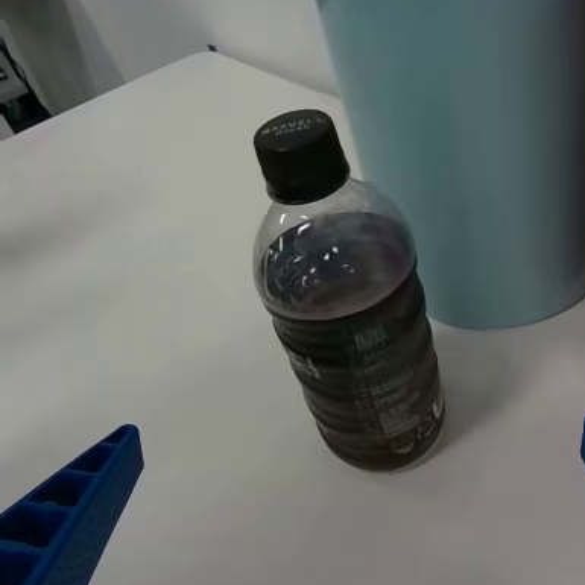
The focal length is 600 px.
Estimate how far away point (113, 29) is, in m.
1.222
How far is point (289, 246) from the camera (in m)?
0.223
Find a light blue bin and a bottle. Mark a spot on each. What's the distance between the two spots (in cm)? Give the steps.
Light blue bin: at (471, 81), depth ≈ 25.8 cm
Bottle: at (350, 301), depth ≈ 22.6 cm
Gap across the image ≈ 10.7 cm
Depth gap = 25.8 - 22.6 = 3.2 cm
Total distance = √(gap across the image² + depth gap²) = √(10.7² + 3.2²) = 11.2 cm
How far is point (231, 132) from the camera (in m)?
0.640
